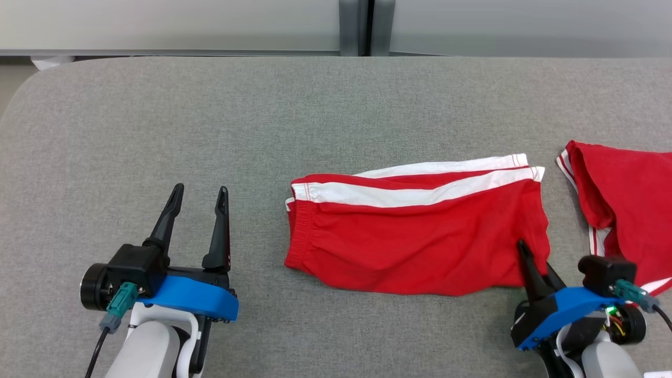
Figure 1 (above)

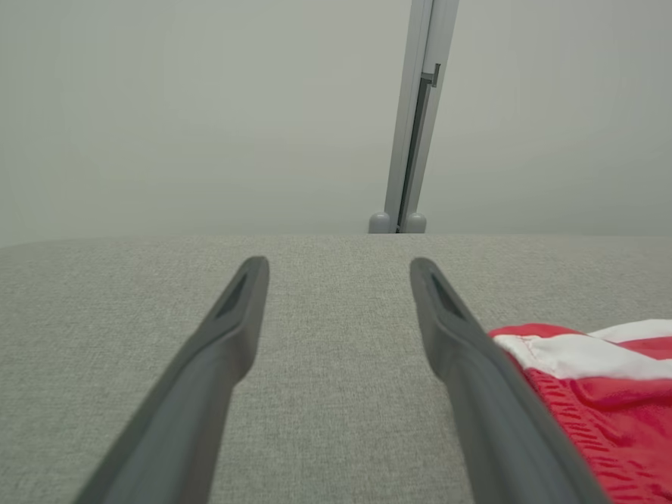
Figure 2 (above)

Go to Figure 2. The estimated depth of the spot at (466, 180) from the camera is 27.2 in.
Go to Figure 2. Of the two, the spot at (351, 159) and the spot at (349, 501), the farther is the spot at (351, 159).
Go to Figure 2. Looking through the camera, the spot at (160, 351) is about 9.5 in away.
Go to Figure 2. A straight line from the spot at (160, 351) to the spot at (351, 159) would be 19.7 in long.
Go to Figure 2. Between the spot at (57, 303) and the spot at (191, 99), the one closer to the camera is the spot at (57, 303).
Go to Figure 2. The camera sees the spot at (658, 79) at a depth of 23.2 in.
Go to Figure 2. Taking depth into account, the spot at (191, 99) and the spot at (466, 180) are 19.7 in apart.
